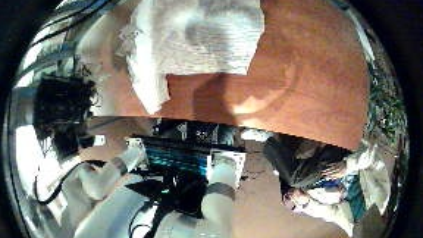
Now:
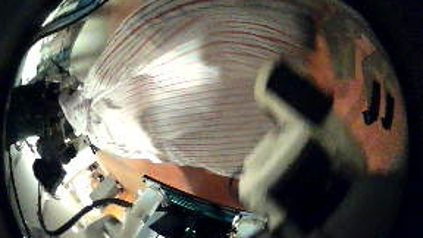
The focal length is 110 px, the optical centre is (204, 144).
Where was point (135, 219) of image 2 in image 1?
[113, 168]
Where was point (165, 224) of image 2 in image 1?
[141, 187]
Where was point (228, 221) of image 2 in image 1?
[203, 173]
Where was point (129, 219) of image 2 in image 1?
[106, 169]
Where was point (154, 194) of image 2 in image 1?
[135, 150]
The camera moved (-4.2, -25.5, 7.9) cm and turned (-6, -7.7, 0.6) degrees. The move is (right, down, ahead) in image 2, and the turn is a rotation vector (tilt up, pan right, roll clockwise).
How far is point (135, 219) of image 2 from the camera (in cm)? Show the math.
Same point in image 1: (113, 168)
Lens distortion: too large to triangulate
Depth by eye ≈ 35.9 cm
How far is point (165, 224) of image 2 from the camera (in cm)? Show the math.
Same point in image 1: (141, 187)
Lens distortion: too large to triangulate
Depth by eye ≈ 47.6 cm
